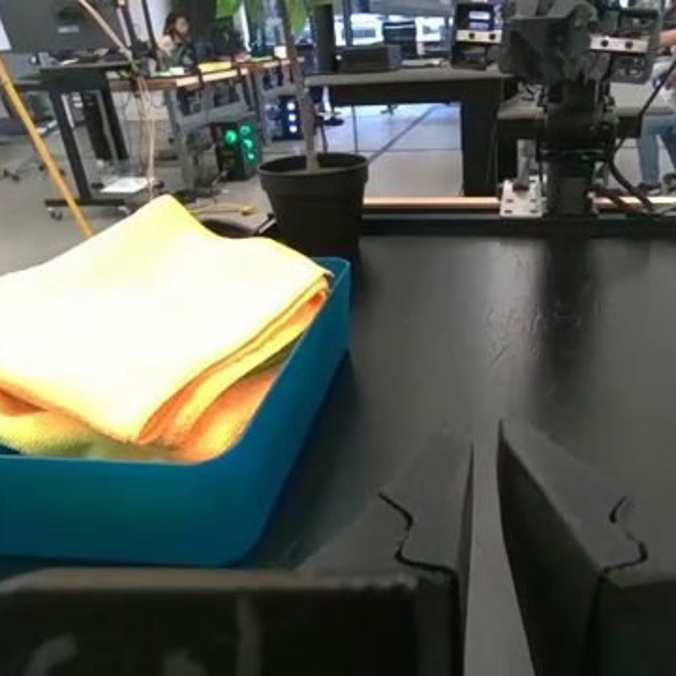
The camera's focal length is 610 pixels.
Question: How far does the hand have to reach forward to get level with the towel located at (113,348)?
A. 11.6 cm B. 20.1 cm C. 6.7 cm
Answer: B.

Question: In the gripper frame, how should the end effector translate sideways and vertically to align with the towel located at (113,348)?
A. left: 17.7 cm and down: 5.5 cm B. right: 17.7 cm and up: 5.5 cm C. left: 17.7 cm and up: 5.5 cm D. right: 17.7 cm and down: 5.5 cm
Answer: A.

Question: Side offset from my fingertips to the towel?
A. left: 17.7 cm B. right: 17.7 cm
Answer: A.

